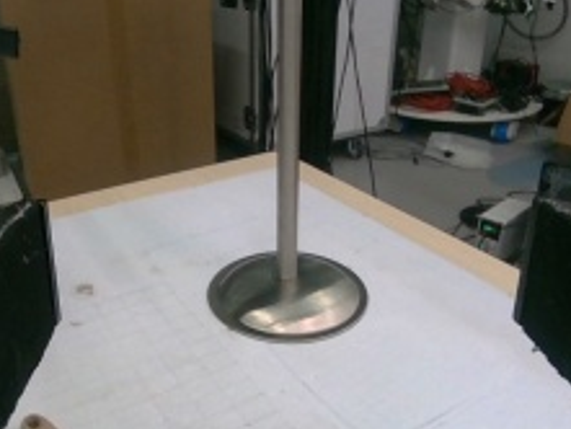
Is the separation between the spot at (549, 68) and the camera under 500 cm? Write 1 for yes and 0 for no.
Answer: 1
